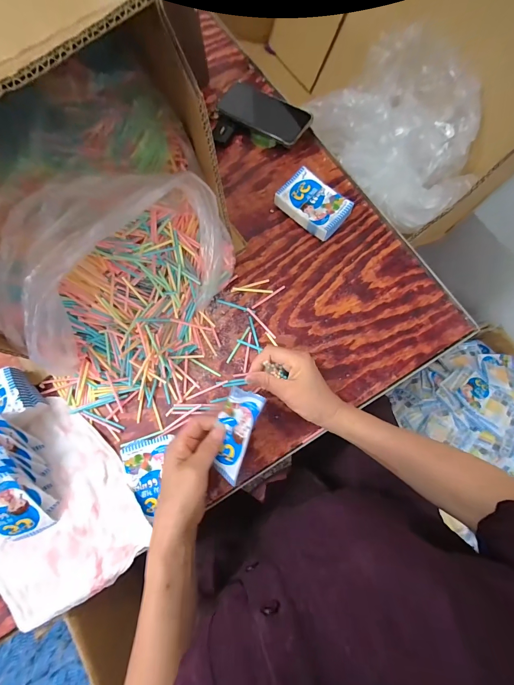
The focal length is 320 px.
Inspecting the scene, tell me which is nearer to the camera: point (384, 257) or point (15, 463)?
point (15, 463)

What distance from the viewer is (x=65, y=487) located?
1.382 feet

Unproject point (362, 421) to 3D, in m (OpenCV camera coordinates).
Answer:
(0.125, 0.094, 0.374)

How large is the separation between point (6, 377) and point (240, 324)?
31.9 centimetres

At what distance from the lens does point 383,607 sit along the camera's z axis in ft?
0.666

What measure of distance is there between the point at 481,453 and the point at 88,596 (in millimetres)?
840

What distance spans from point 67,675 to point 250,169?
85.0cm

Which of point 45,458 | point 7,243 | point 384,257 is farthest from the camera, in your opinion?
point 384,257

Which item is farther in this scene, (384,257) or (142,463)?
(384,257)

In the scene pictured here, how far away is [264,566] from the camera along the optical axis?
0.294m

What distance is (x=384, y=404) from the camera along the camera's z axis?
0.582 m

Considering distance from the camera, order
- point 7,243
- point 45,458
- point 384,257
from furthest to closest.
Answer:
point 384,257, point 45,458, point 7,243

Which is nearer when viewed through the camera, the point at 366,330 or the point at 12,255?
the point at 12,255

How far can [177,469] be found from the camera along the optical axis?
34.1 centimetres

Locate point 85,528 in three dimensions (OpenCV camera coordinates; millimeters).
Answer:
(-216, 234, 397)

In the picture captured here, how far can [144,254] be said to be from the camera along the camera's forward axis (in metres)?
0.434

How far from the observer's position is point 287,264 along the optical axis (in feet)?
1.633

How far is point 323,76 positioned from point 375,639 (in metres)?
0.957

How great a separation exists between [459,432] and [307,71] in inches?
37.25

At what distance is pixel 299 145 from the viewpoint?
54.9 centimetres

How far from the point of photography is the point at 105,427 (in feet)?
1.445

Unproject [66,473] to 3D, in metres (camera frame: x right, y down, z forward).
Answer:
(-0.256, 0.176, 0.424)

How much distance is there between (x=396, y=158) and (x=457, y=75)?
0.422ft
